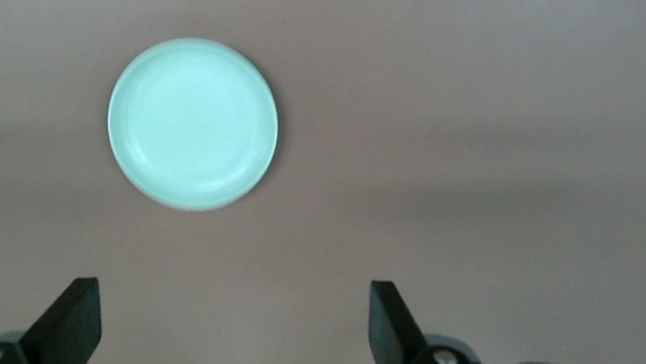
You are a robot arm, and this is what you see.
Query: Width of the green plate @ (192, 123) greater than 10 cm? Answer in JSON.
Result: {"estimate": true}
